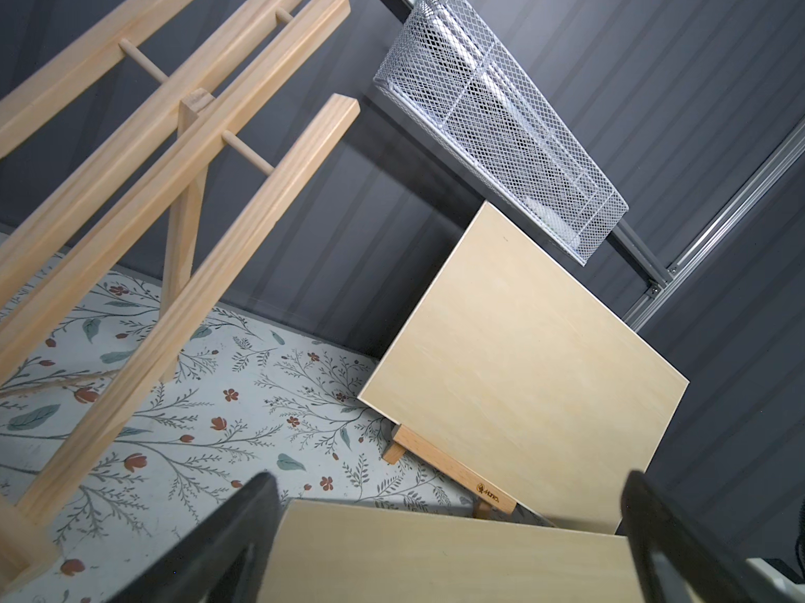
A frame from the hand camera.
Determine how far the end effector tips are from the board at x=515, y=374. (in mm) No need to be exact. Answer in a sentence.
Answer: It measures 414 millimeters.
